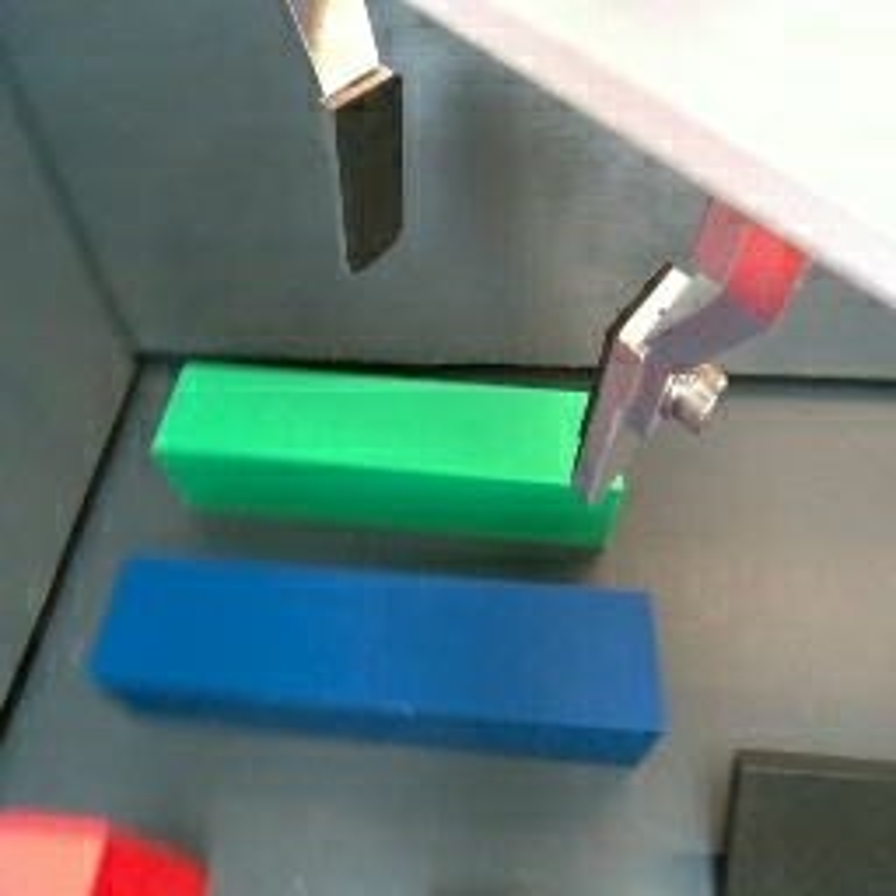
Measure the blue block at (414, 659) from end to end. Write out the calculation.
True size ≈ 19.8 cm
Opposite edges: (101, 633), (660, 680)
Size in pixels = √((660 - 101)² + (680 - 633)²) = 561 px
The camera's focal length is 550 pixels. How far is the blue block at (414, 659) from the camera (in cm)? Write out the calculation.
Distance = focal length × true size / size in pixels = 550 × 19.8 / 561 = 19.4 cm
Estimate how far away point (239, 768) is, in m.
0.211
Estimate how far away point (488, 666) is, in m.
0.187
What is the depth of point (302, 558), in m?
0.251
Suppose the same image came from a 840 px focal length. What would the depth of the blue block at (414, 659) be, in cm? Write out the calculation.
Distance = focal length × true size / size in pixels = 840 × 19.8 / 561 = 29.6 cm
